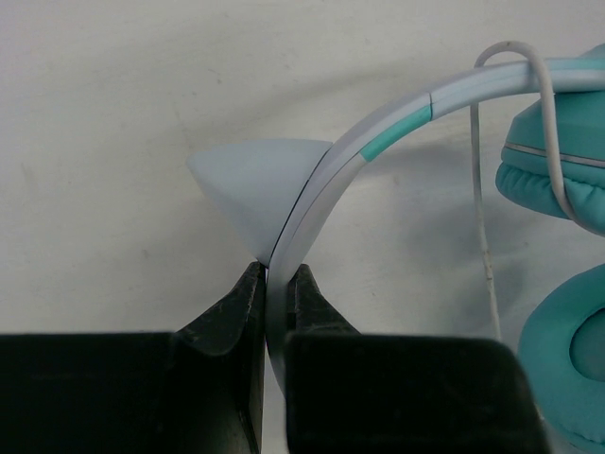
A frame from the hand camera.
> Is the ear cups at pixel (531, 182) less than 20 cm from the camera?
Yes.
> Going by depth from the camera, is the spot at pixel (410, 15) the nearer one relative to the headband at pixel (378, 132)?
No.
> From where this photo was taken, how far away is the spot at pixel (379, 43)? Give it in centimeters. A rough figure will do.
About 23 cm.
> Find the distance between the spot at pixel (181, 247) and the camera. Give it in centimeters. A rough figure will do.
About 24 cm.
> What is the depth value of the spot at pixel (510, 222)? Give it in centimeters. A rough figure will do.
About 23 cm.
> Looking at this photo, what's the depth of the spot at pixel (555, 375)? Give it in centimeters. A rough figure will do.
About 16 cm.
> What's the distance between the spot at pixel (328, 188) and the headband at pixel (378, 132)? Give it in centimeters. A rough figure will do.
About 2 cm.
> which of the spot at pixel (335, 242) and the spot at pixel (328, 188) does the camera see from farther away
The spot at pixel (335, 242).
